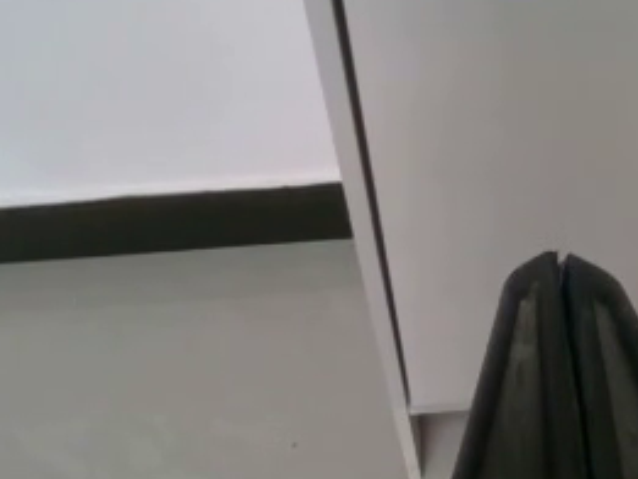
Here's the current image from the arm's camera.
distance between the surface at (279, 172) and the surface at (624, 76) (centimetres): 43.8
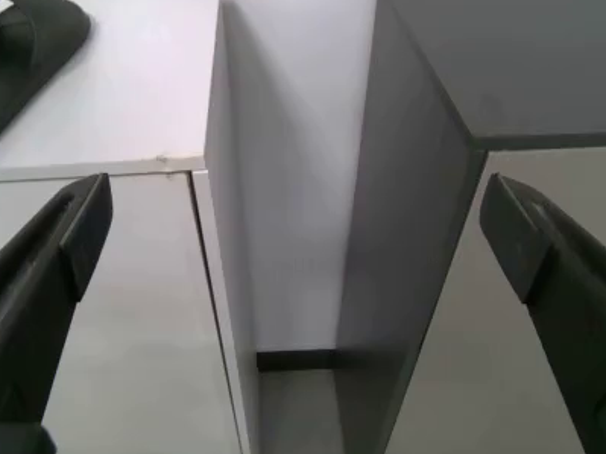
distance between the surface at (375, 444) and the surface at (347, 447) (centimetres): 24.3
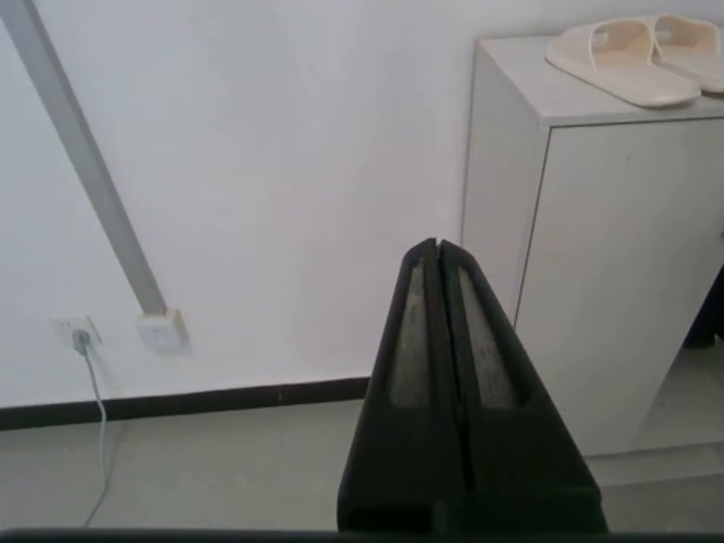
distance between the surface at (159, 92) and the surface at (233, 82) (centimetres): 10.6
